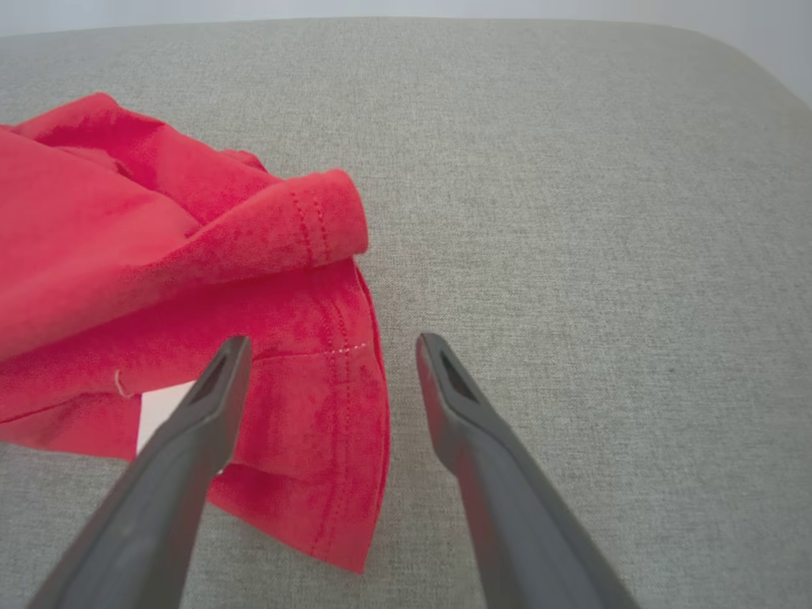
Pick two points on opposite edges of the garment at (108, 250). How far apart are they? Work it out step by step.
Physical span ≈ 14.5 cm
Edges: (60, 450), (142, 116)
Span in pixels = √((142 - 60)² + (450 - 116)²) = 344 px
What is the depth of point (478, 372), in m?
0.163
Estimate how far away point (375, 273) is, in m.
0.184
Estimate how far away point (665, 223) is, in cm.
19.8
